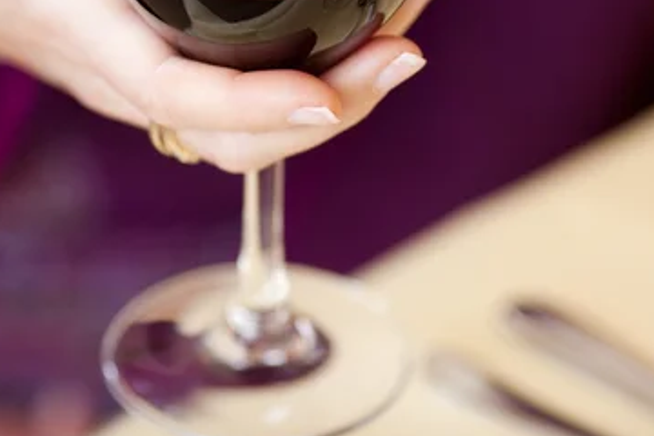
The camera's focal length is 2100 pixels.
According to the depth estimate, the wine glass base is 49.8 cm from the camera.
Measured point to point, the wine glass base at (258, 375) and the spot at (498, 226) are 10.6 cm apart.
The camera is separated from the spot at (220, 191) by 73.4 cm.
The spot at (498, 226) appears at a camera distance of 57.6 cm.
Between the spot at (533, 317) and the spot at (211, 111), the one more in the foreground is the spot at (211, 111).
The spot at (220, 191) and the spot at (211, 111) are 30.1 cm apart.
